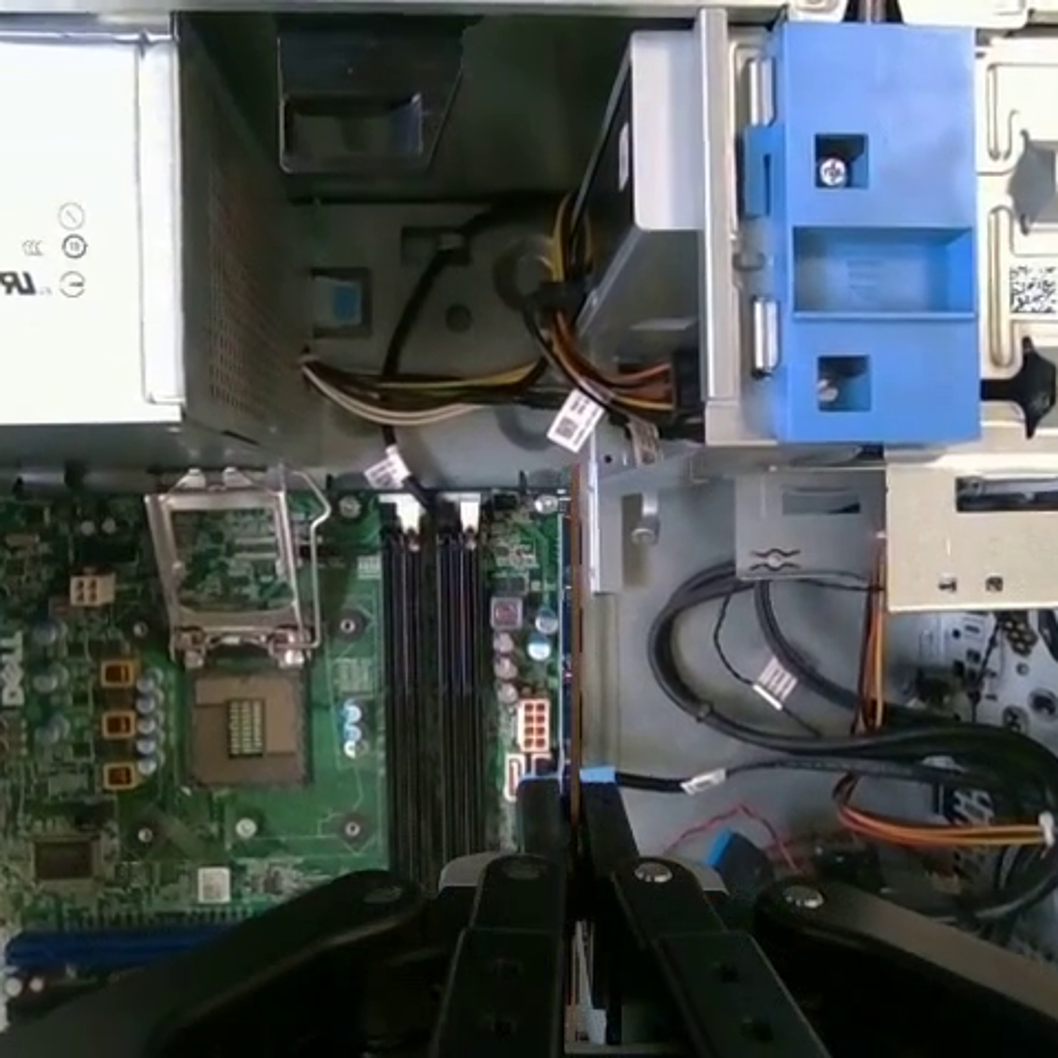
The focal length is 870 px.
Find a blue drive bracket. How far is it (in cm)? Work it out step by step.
Pixel: (858, 181)
Endpoints: (759, 234), (975, 232)
Size in pixels = √((975 − 759)² + (234 − 232)²) = 216 px
Physical size ≈ 4.2 cm
Depth = focal length × physical size / size in pixels = 870 × 4.2 / 216 = 16.9 cm
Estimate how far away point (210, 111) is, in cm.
19.2
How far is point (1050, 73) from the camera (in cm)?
17.9
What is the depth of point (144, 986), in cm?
8.5
